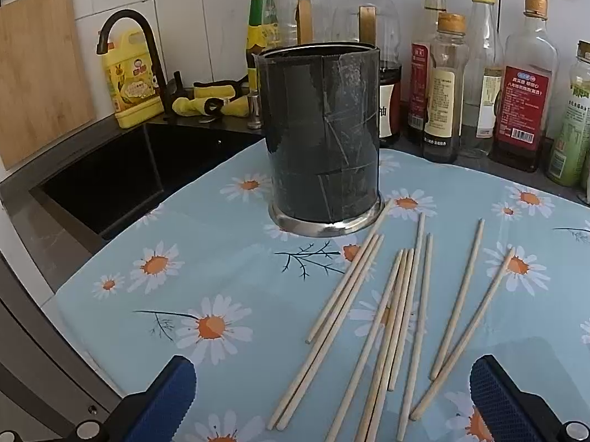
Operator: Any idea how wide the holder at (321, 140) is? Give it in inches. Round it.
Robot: 4 inches
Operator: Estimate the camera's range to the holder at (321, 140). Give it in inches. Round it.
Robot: 10 inches
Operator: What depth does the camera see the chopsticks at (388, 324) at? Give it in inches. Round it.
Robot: 9 inches
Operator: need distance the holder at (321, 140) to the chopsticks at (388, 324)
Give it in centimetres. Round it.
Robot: 15 centimetres
